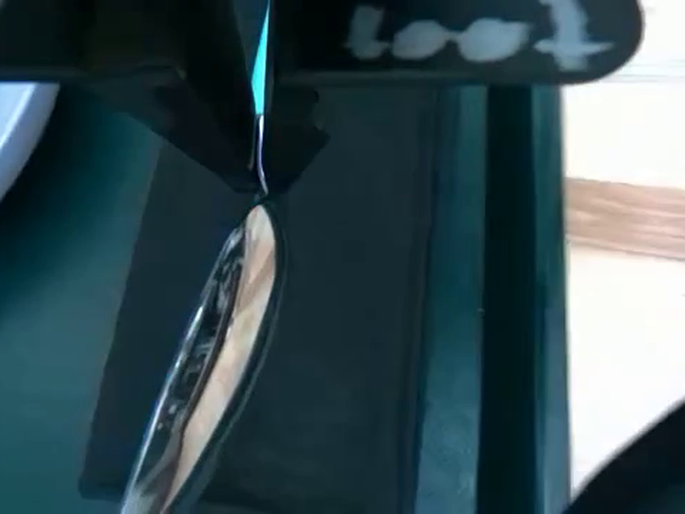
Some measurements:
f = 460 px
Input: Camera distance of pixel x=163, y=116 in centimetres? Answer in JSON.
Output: {"estimate_cm": 6.5}
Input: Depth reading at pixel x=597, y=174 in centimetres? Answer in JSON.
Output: {"estimate_cm": 18.7}
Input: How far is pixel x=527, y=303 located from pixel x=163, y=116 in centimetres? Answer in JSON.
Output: {"estimate_cm": 13.9}
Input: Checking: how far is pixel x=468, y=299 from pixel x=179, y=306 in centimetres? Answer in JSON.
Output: {"estimate_cm": 10.7}
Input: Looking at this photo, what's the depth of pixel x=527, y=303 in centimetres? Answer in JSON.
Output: {"estimate_cm": 16.6}
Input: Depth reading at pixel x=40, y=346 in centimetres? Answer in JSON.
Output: {"estimate_cm": 17.1}
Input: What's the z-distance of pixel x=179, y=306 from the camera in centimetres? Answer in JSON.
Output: {"estimate_cm": 17.1}
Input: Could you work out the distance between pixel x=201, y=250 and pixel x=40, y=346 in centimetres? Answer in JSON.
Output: {"estimate_cm": 7.5}
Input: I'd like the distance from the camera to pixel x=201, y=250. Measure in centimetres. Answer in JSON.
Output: {"estimate_cm": 17.6}
